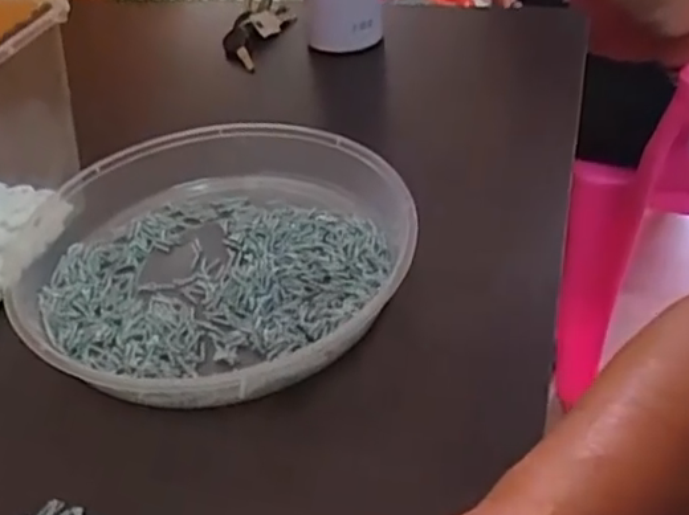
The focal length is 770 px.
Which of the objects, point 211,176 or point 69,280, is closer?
point 69,280

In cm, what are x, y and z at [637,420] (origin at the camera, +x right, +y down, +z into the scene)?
(11.0, 6.1, 29.3)

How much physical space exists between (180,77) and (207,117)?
0.068 m

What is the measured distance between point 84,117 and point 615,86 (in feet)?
2.343

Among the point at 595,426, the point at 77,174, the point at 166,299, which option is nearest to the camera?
the point at 595,426

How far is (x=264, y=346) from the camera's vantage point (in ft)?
1.370

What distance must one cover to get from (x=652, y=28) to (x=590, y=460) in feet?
2.724

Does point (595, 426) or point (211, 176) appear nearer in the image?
point (595, 426)

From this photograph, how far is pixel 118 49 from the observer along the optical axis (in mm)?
953

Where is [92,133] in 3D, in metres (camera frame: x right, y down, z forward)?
(-0.352, -0.174, 1.050)

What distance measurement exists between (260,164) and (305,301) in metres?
0.143

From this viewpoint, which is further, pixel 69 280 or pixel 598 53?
pixel 598 53

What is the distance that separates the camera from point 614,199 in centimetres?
104.6

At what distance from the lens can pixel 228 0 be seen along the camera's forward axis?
0.903m

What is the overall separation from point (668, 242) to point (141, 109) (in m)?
1.188

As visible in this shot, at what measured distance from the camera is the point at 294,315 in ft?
1.407

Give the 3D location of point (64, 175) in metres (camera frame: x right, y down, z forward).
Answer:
(-0.199, -0.058, 0.535)

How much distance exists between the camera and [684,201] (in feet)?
3.431

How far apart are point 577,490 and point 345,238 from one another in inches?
9.83

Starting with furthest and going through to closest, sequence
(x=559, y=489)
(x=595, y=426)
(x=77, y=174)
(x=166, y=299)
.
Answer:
(x=77, y=174) → (x=166, y=299) → (x=595, y=426) → (x=559, y=489)

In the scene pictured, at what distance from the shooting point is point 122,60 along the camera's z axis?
965mm

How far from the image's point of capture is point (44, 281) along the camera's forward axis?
1.529 ft

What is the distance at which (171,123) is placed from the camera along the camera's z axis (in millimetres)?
1043
